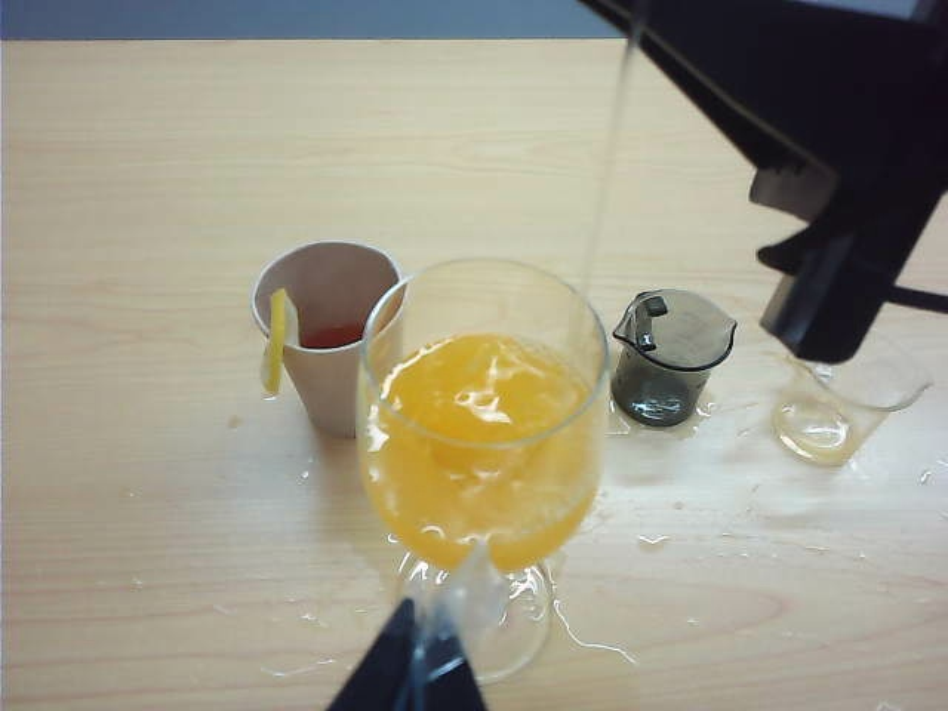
tcp to the goblet @ (482, 430) along the approach axis, how far
Answer in cm. No need to be exact. -> 10
Is the goblet @ (482, 430) within 2 cm of the gripper's line of approach? Reply YES or NO. -> NO
